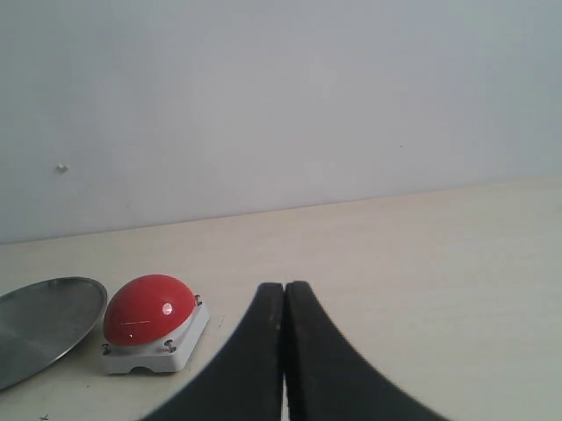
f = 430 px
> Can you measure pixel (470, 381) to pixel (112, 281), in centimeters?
About 44.8 cm
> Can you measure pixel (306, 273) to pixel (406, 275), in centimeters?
About 11.6 cm
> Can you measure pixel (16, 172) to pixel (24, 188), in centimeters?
About 2.9 cm
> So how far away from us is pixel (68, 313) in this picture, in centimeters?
About 53.0 cm
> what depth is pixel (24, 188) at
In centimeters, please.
About 71.9 cm
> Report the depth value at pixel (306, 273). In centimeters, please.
About 52.6 cm
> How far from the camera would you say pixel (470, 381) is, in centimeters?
About 34.5 cm
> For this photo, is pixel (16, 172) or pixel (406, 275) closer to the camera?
Pixel (406, 275)
